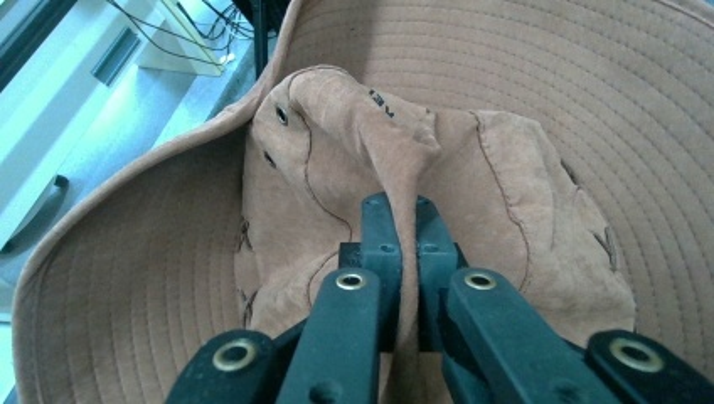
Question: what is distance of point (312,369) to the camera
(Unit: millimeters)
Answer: The depth is 53 millimeters.

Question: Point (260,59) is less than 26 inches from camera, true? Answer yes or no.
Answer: no

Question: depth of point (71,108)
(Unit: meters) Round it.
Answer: Around 1.17 meters.

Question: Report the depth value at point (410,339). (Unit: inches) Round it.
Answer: Roughly 3 inches.

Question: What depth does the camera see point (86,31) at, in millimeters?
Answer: The depth is 1132 millimeters.

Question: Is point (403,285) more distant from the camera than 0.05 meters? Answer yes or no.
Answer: yes

